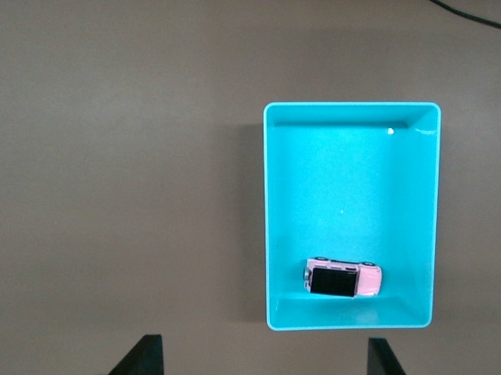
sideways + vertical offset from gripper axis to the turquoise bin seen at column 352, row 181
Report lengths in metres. 0.117 m to the right / 0.071 m up
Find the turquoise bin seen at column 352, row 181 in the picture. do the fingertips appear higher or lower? lower
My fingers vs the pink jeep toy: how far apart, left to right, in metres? 0.096 m to the right
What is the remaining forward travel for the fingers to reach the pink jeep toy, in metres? about 0.375 m
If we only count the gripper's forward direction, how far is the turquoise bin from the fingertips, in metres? about 0.429 m
